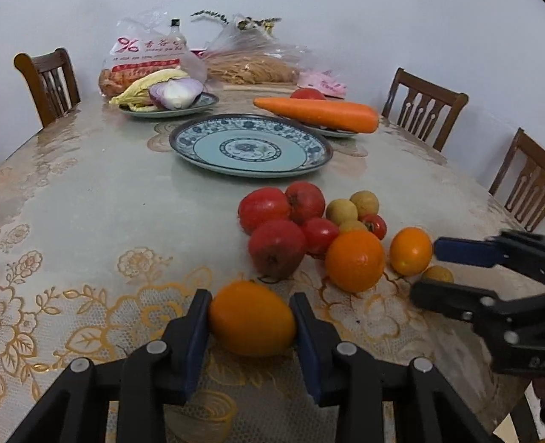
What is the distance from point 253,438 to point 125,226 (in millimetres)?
154

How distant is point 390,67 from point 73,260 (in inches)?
67.94

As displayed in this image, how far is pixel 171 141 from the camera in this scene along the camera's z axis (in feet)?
0.777

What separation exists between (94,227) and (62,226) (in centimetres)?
3.1

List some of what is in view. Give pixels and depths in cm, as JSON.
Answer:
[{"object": "orange", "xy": [252, 318], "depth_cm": 9.4}, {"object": "carrot", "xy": [317, 113], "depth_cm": 34.5}, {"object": "empty blue patterned plate", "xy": [251, 150], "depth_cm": 27.8}]

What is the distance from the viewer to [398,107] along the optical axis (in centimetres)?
117.3

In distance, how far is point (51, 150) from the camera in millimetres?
254

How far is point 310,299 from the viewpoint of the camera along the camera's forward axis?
141 mm

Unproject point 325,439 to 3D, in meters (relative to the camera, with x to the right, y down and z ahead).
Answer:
(0.025, 0.091, 0.080)

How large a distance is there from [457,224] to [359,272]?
0.200 metres

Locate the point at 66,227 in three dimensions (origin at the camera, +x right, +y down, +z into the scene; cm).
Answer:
(-15.4, 0.3, 15.1)

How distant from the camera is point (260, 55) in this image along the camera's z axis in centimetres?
66.3

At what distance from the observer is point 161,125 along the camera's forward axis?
335mm

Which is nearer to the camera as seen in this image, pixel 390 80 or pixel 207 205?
pixel 207 205

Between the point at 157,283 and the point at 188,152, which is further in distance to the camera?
the point at 188,152

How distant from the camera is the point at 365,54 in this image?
1190 millimetres

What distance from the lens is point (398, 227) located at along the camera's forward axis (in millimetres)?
213

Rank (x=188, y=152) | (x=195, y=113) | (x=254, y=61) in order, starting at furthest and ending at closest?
(x=254, y=61) → (x=195, y=113) → (x=188, y=152)
